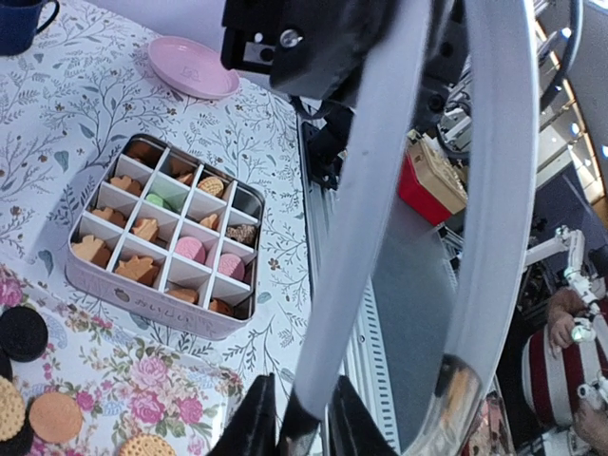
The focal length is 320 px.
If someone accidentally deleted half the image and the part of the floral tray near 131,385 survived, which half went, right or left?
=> right
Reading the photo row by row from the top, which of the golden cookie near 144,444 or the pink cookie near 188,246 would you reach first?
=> the pink cookie
